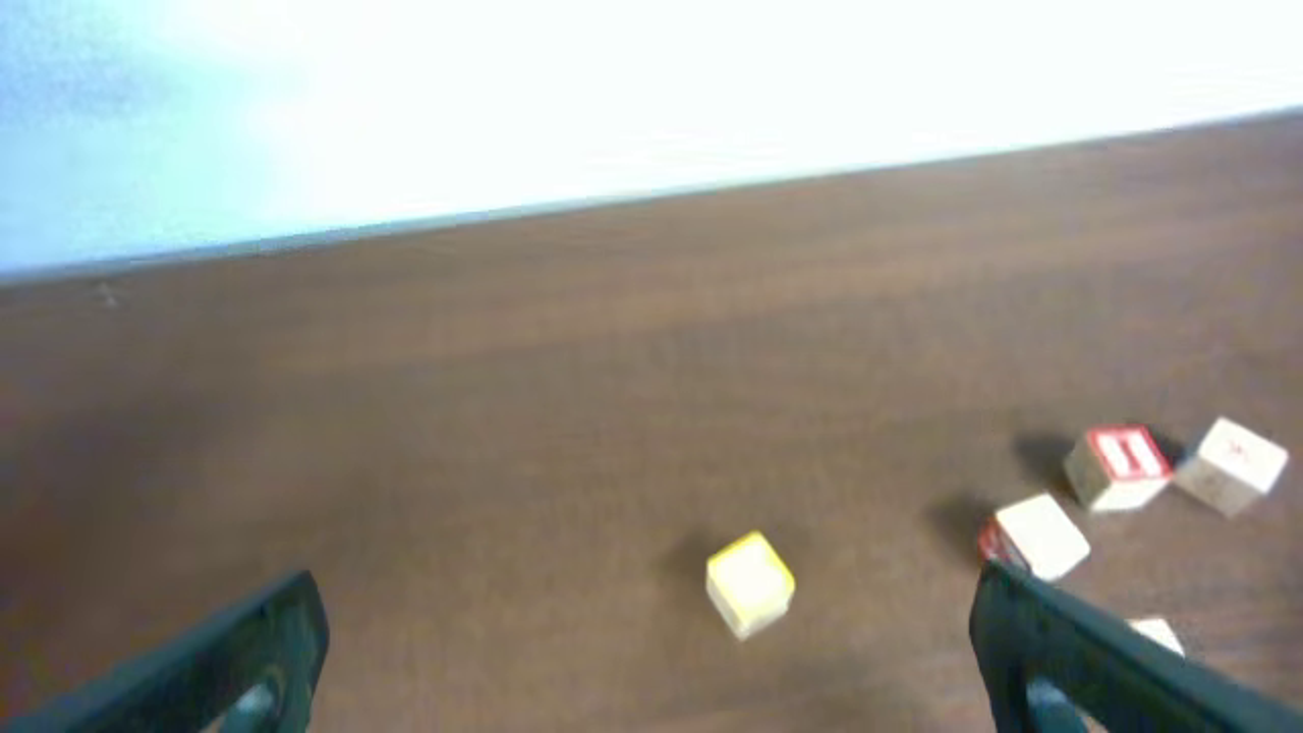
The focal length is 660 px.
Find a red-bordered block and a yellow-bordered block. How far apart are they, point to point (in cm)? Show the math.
Red-bordered block: at (1120, 471), depth ≈ 32.3 cm
Yellow-bordered block: at (748, 577), depth ≈ 29.9 cm
Gap in the image plane ≈ 19.2 cm
Depth gap = 32.3 - 29.9 = 2.4 cm
Distance = √(gap in the image plane² + depth gap²) = √(19.2² + 2.4²) = 19.3 cm
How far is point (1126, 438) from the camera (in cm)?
33.2
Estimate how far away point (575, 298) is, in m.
0.47
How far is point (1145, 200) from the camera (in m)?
0.50
